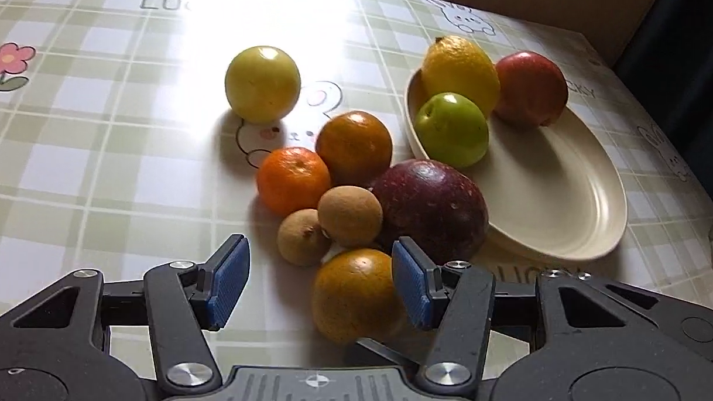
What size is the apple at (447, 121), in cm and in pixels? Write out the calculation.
True size ≈ 4.9 cm
Edge pixels: (432, 96), (473, 163)
Size in pixels = √((473 - 432)² + (163 - 96)²) = 79 px
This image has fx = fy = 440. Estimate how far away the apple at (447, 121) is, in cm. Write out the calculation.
Distance from the camera = focal length × true size / size in pixels = 440 × 4.9 / 79 = 27.3 cm
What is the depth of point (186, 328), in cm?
7.3
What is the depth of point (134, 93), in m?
0.255
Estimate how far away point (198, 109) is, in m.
0.260
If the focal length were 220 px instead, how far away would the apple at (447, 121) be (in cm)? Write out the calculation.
Distance from the camera = focal length × true size / size in pixels = 220 × 4.9 / 79 = 13.6 cm
